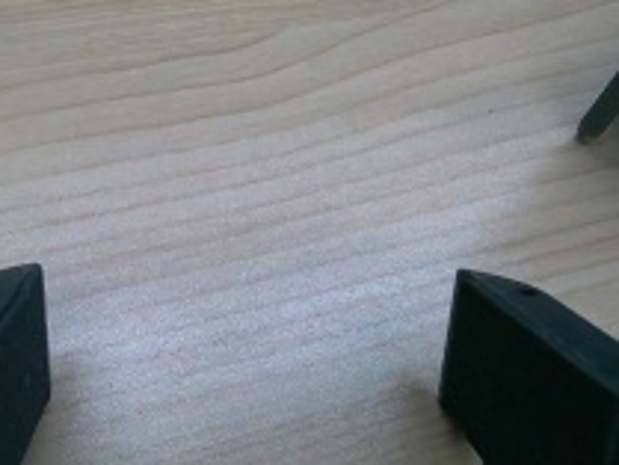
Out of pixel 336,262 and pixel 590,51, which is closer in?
pixel 336,262
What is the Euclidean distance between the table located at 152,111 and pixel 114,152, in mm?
14 mm
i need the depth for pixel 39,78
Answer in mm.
139 mm
